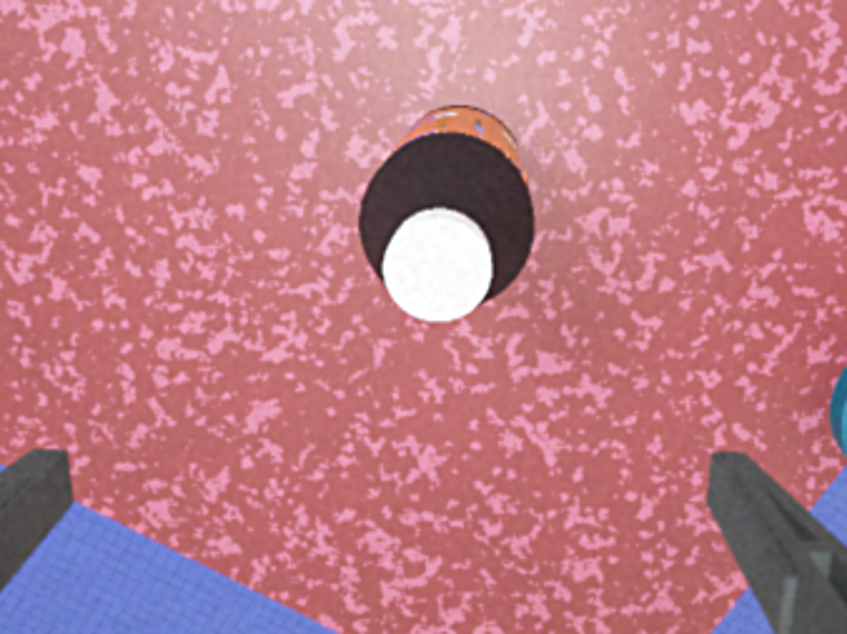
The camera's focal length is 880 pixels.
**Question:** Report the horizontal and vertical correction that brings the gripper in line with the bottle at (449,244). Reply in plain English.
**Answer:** To point right at the bottle at (449,244), I need to shift 0.9 centimeters right and 1.5 centimeters up.

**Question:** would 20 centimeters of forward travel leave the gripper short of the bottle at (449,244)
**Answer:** no

